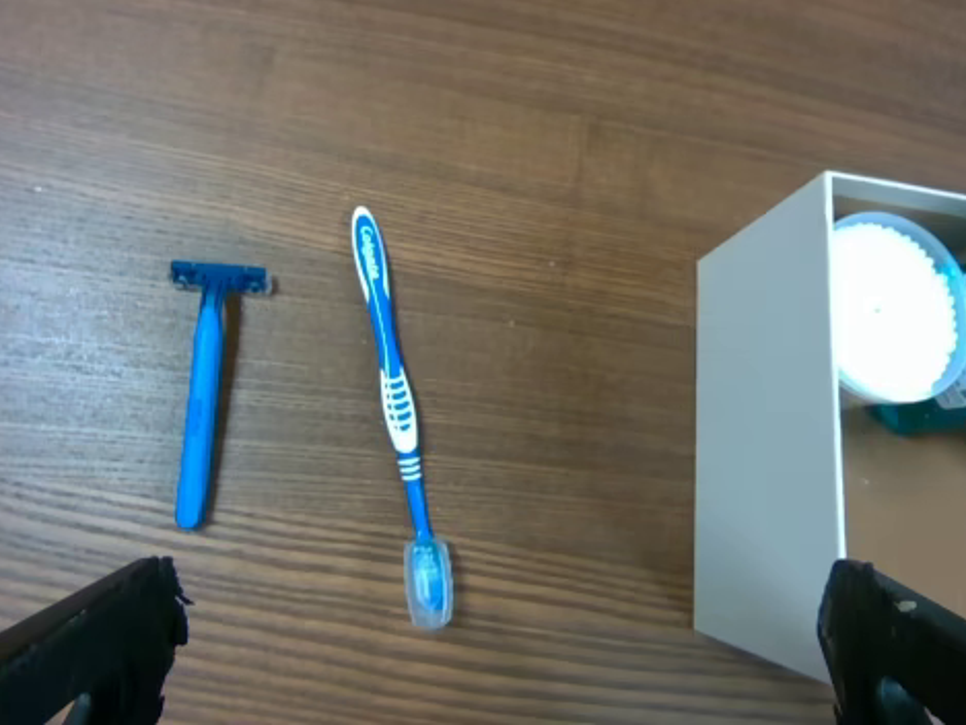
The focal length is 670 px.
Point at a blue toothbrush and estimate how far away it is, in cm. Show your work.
Location: (427, 561)
Edge pixels: (372, 215), (435, 626)
Apparent span = sqrt((435 - 372)^2 + (626 - 215)^2) = 416 px
True span: about 18.3 cm
Depth = focal length * true span / apparent span = 670 * 18.3 / 416 = 29.5 cm
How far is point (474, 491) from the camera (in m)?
0.30
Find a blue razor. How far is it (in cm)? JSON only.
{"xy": [221, 279], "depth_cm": 28.8}
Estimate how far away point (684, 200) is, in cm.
35.7
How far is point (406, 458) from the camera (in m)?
0.29
